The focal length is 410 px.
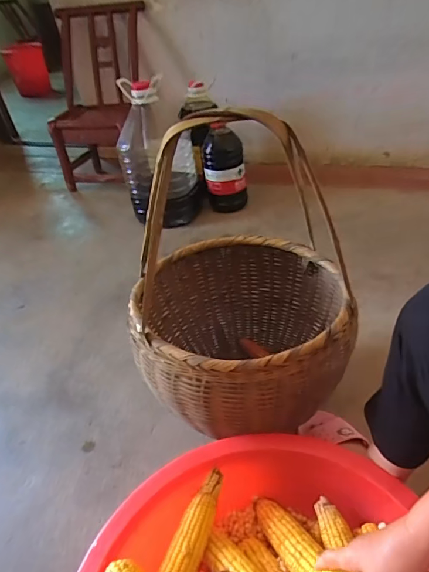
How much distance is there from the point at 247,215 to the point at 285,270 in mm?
702

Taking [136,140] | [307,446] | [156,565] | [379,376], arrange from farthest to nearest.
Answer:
[136,140] → [379,376] → [307,446] → [156,565]

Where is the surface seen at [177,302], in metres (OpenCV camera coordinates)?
(-0.081, 0.041, 0.940)

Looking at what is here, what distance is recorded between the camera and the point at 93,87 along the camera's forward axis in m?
1.898

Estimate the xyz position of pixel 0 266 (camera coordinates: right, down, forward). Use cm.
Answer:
(-73.4, -5.7, 149.1)

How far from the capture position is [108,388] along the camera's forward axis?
97.5 centimetres

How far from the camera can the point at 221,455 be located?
2.152 feet

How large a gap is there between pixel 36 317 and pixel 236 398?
2.764 ft

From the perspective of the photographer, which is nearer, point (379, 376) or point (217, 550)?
point (217, 550)

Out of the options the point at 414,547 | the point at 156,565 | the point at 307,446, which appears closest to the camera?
the point at 414,547

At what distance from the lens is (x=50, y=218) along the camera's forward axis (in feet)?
5.794

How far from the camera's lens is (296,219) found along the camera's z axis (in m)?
1.564

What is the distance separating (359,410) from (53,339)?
82.5 cm

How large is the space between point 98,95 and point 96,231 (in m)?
0.660

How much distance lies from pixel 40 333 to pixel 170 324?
462mm

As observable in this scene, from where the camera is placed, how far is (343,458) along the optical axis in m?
0.619

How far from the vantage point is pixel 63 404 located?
975 millimetres

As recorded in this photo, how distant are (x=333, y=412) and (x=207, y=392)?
0.344 m

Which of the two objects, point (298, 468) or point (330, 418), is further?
point (330, 418)

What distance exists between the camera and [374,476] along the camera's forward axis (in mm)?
591

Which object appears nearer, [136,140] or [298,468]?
[298,468]

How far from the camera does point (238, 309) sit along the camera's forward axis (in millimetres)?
998

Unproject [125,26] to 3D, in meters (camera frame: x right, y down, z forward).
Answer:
(-0.318, -0.940, 1.636)
